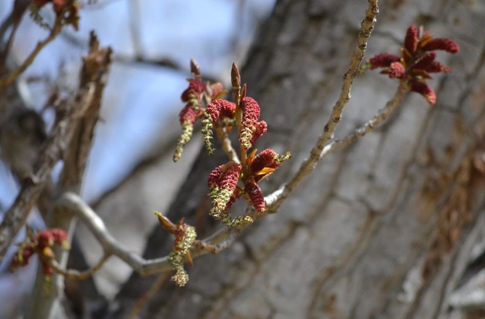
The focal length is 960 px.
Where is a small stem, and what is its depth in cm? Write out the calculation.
Location: (78, 273)
Edges: (56, 271), (103, 265)
Apparent size = sqrt((103 - 56)^2 + (271 - 265)^2) = 47 px
Physical size: about 3.0 cm
Depth = focal length * physical size / apparent size = 960 * 3.0 / 47 = 61.3 cm
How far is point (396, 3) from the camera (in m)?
0.798
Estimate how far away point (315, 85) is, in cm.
78.9
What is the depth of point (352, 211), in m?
0.765
